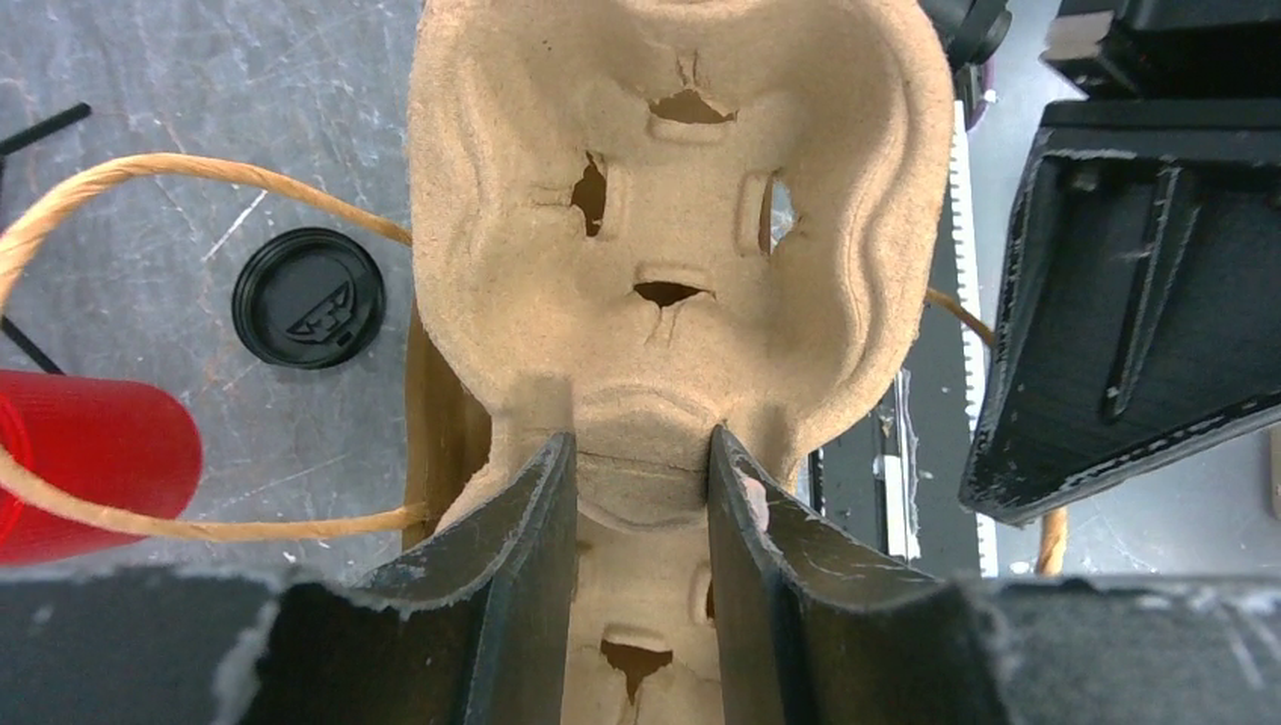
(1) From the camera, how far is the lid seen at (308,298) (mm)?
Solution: About 423 millimeters.
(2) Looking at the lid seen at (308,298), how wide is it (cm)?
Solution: About 9.4 centimeters.
